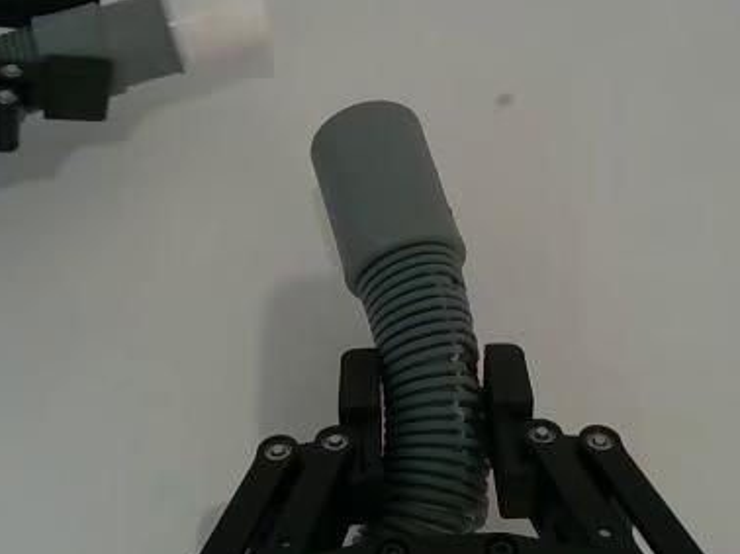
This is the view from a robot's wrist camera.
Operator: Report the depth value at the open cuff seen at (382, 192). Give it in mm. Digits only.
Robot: 179
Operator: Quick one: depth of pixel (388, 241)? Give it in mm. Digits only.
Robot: 175
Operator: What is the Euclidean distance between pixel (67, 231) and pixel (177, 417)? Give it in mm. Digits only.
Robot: 67
